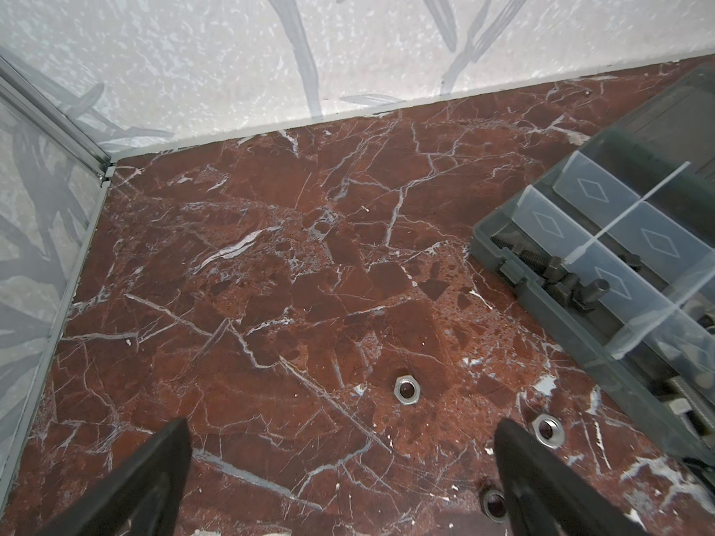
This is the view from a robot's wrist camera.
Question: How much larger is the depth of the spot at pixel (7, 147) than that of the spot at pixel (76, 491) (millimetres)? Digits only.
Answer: 98

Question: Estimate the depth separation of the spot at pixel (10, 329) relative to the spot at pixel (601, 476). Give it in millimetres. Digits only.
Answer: 118

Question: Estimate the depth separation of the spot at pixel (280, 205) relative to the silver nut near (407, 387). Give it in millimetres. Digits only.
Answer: 105

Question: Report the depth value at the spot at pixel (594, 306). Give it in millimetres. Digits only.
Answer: 299

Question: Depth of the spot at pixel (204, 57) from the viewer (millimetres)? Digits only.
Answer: 398

